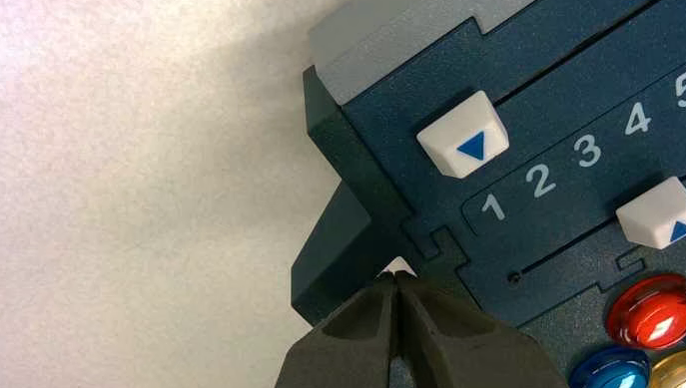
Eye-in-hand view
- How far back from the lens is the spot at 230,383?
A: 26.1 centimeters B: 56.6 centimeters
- A
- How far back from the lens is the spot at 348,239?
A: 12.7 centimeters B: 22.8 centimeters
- A
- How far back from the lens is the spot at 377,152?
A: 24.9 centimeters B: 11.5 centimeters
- B
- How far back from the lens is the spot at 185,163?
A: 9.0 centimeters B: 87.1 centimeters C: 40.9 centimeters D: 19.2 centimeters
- D
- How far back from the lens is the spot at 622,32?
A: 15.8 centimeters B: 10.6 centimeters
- B
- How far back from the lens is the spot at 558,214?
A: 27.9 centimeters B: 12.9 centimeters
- B
